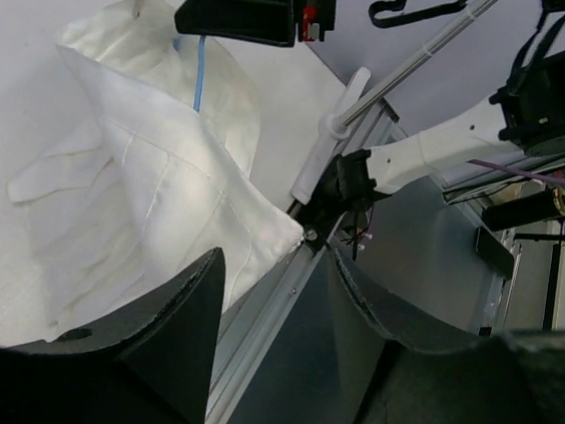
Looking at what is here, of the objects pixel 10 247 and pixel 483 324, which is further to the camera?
pixel 483 324

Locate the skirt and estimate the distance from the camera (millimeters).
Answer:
(163,168), 228 millimeters

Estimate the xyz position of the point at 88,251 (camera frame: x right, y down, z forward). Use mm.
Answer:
(-245, 49, 500)

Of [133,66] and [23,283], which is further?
[23,283]

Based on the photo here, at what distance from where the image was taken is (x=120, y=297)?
50.3 centimetres

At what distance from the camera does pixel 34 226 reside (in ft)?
1.569

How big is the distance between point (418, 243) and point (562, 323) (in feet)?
7.068

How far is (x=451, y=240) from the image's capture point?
2.894 ft

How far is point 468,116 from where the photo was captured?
0.479m

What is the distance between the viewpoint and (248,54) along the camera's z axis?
0.724 m

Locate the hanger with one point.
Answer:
(199, 74)

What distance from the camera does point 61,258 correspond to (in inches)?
19.02

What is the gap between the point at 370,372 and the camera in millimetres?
74

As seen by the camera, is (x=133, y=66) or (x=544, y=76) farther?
(x=544, y=76)

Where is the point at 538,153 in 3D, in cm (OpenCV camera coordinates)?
(29.4, -6.7, 44.3)

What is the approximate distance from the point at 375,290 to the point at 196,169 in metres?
0.155

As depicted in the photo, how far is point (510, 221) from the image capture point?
92.6cm

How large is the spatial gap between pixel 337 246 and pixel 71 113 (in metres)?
0.463

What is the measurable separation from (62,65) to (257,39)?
426 mm
